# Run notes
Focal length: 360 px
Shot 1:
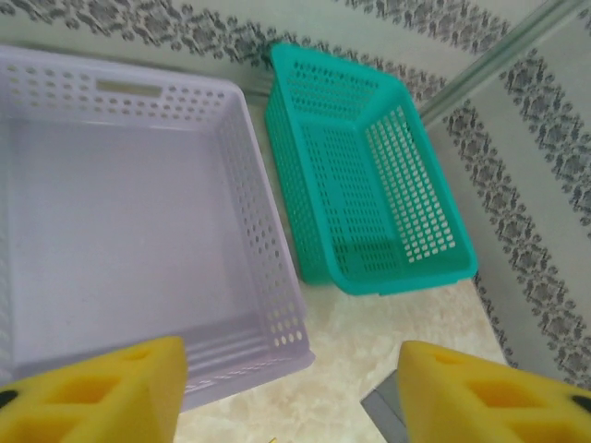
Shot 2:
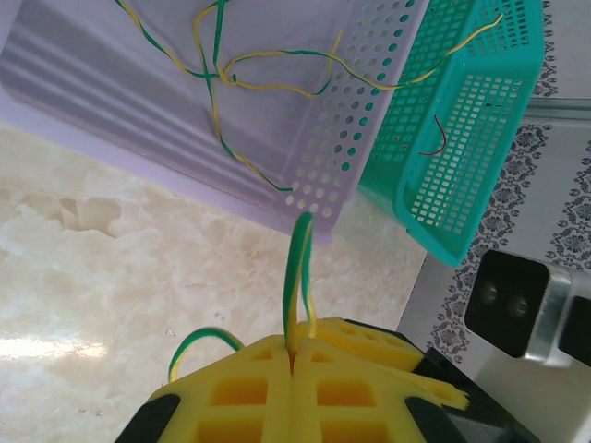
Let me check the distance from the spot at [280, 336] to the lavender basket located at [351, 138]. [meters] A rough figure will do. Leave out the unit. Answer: 0.26
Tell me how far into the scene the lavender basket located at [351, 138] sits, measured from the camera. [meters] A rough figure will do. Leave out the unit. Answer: 0.33
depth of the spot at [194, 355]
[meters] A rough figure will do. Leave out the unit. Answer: 0.35
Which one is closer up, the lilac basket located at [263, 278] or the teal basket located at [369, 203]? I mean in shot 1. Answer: lilac basket
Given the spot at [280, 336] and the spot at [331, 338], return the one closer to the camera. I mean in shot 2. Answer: spot at [280, 336]
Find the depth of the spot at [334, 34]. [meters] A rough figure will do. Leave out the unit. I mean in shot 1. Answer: 0.54
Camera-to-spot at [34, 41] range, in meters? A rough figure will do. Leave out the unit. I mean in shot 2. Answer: 0.20
